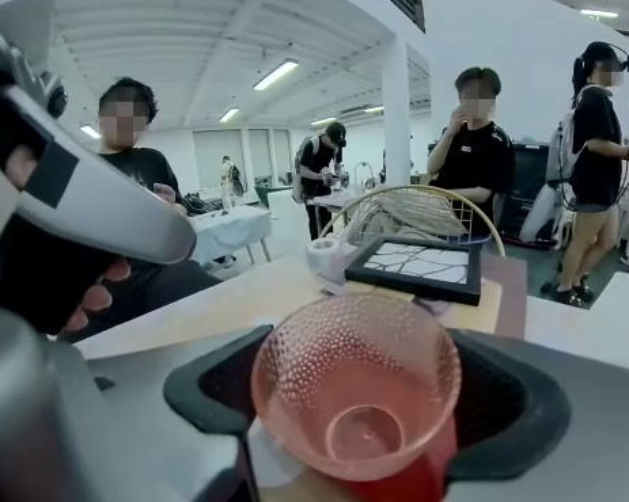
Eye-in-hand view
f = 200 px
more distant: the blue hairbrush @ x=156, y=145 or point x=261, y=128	Blue hairbrush not found
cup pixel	x=357, y=377
